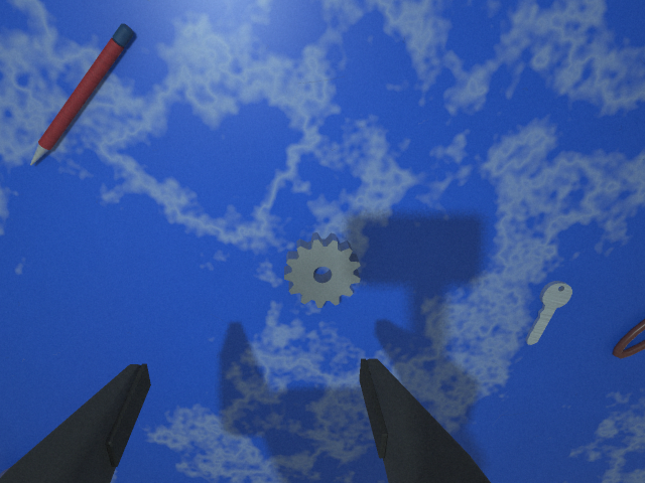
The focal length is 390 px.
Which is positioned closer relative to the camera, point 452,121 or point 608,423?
point 452,121

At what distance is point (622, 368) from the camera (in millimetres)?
301

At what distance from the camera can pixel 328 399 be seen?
294 millimetres

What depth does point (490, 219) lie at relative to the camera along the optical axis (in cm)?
24.7

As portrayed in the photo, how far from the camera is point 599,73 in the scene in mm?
219

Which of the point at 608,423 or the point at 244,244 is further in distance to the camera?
the point at 608,423

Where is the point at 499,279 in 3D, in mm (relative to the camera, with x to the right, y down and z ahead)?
(114, 25, 264)

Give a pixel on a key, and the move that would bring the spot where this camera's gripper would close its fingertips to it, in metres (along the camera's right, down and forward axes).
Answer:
[548, 308], offset (0.174, -0.002, 0.133)

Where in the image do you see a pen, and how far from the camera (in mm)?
(84, 90), 193 mm

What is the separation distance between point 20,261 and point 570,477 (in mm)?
454

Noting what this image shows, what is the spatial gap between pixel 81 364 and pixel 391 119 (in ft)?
0.868

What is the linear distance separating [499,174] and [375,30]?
10.8 centimetres

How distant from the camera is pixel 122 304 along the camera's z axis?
25.0cm

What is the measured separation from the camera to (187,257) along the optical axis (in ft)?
0.790

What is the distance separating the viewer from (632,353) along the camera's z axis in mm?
290

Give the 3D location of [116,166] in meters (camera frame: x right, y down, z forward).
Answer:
(-0.118, -0.043, 0.216)

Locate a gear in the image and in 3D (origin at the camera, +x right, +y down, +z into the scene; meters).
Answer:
(323,282), at (0.000, 0.025, 0.243)

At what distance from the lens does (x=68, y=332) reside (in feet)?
0.837

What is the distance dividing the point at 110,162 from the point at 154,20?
3.12 inches
